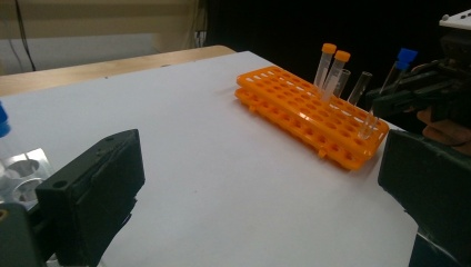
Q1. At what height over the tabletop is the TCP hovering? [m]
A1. 0.152 meters

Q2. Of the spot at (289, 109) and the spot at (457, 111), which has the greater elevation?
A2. the spot at (457, 111)

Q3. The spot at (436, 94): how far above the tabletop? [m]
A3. 0.144 meters

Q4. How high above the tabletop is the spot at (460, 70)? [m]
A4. 0.168 meters

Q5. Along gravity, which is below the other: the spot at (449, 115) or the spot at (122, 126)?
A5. the spot at (122, 126)

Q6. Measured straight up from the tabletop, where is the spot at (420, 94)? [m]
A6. 0.139 meters

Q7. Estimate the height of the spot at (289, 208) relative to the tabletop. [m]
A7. 0.000 meters

